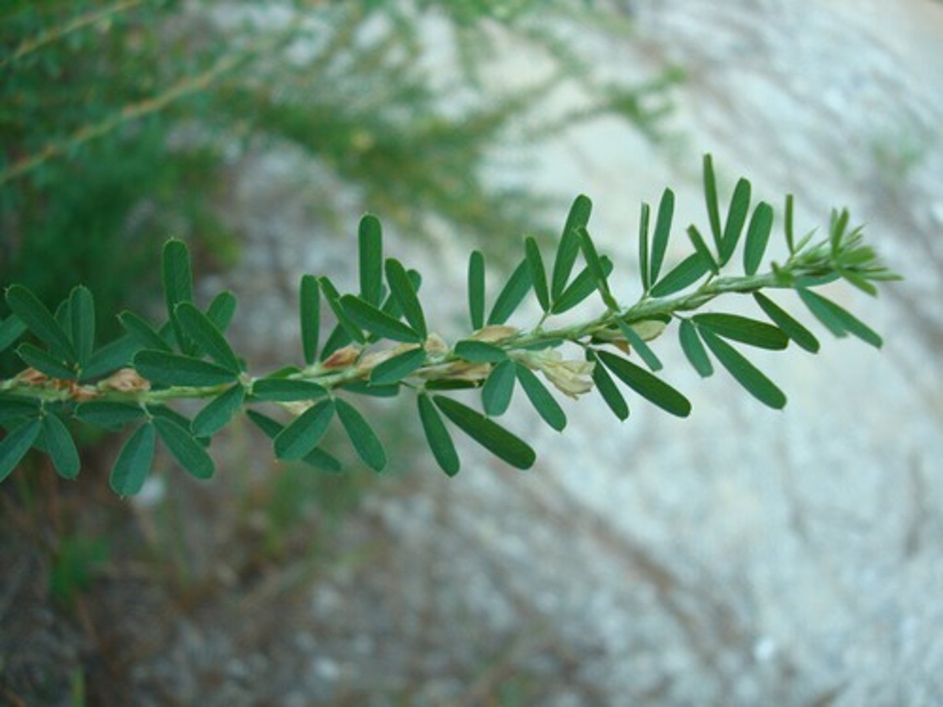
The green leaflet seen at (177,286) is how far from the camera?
It's roughly 27.9 centimeters from the lens.
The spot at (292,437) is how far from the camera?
It's roughly 27.3 centimeters from the lens.
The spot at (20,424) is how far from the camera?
It's roughly 28.1 centimeters from the lens.
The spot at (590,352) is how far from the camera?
It's roughly 27.3 centimeters from the lens.
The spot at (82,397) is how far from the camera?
It's roughly 28.2 centimeters from the lens.
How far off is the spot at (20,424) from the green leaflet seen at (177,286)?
Looks like 3.6 centimeters.
